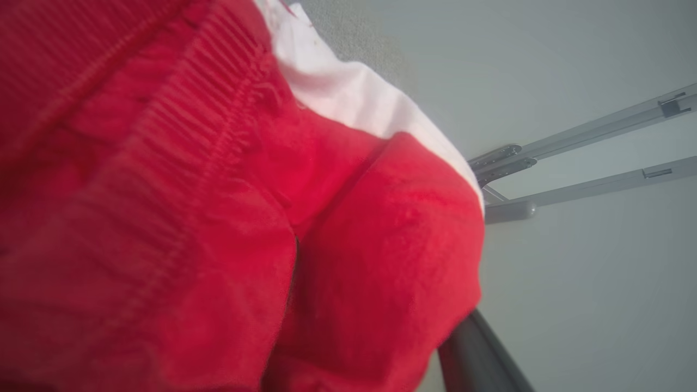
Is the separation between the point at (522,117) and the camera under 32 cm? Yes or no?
No

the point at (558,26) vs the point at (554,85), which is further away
I think the point at (554,85).

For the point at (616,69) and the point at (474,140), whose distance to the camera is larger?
The point at (474,140) sits farther back.

